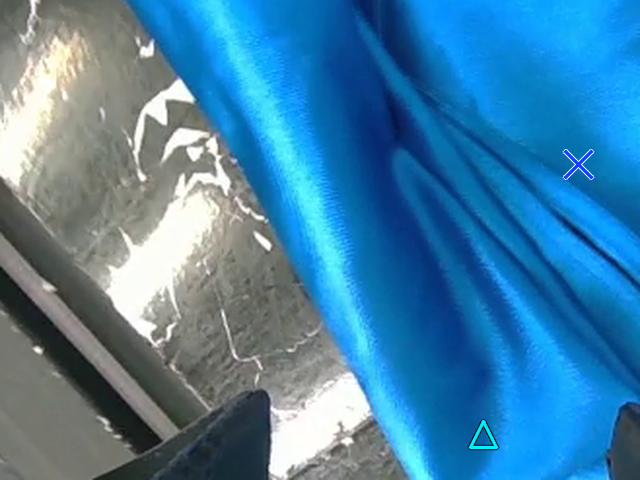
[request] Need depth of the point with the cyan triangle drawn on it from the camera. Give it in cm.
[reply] About 17.3 cm
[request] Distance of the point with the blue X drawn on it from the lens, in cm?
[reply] About 16.3 cm
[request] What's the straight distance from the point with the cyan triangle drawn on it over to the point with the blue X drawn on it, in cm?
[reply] About 6.6 cm
